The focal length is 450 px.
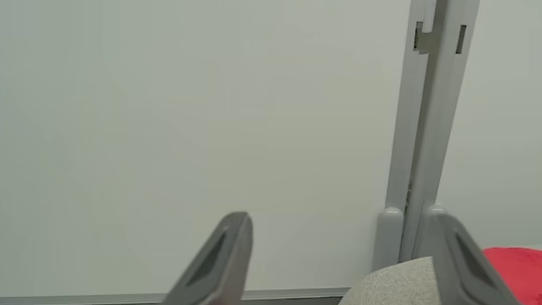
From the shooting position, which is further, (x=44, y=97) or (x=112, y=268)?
(x=112, y=268)

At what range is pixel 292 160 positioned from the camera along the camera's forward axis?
652mm

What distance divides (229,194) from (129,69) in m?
0.206

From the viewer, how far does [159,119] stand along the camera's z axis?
25.14 inches

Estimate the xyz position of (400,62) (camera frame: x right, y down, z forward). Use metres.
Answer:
(0.169, -0.117, 0.604)

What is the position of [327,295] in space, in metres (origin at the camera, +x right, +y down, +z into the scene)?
(0.093, 0.239, 0.734)

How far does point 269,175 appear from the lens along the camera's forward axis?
661 mm

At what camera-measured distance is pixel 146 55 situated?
2.005ft

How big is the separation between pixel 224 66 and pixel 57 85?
212 mm

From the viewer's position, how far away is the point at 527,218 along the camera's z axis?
0.670 metres

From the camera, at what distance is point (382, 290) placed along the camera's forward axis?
1.178 ft

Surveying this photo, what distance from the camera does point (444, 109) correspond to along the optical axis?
2.029 ft

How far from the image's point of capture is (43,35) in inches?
23.84

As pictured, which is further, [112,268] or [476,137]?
[112,268]

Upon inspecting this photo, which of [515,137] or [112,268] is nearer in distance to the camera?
[515,137]

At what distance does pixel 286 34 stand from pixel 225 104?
119 mm

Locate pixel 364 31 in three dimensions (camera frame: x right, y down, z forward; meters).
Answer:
(0.119, -0.151, 0.593)

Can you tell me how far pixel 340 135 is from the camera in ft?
2.090

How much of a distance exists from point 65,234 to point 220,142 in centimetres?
28.1

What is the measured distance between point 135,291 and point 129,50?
377 mm

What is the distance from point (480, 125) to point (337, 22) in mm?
245
